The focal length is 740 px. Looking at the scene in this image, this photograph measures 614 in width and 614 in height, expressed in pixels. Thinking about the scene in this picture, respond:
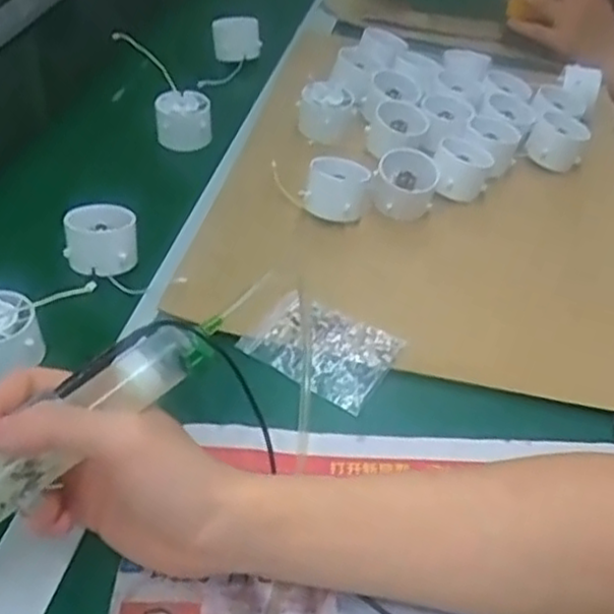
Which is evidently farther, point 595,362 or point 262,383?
point 595,362

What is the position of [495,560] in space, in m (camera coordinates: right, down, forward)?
(0.088, 0.118, 0.338)

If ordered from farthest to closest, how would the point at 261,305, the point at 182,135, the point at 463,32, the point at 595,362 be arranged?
the point at 463,32
the point at 595,362
the point at 182,135
the point at 261,305

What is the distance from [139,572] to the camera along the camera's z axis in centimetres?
37.4

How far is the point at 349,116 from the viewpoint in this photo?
2.314 feet

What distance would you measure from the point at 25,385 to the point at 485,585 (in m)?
0.240

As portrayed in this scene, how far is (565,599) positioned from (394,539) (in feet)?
0.279

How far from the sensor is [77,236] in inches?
21.30

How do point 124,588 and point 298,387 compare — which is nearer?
point 124,588

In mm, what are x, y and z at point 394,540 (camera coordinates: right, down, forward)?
(42, 110, 345)

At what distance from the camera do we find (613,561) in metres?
0.339

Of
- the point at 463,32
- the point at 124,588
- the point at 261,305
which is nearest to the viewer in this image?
the point at 124,588

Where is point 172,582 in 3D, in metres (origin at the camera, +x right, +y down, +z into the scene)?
(-0.068, 0.140, 0.371)

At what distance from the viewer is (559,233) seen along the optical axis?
0.755 meters

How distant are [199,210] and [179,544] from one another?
0.317 m

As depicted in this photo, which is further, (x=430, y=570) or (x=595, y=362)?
(x=595, y=362)

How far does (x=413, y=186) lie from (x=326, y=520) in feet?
1.156

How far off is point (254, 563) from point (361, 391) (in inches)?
6.06

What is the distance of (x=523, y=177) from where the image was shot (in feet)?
2.340

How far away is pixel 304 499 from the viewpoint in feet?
1.137

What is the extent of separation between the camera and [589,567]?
33.8 centimetres

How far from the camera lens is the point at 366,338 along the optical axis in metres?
0.512

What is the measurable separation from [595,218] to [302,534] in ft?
1.773
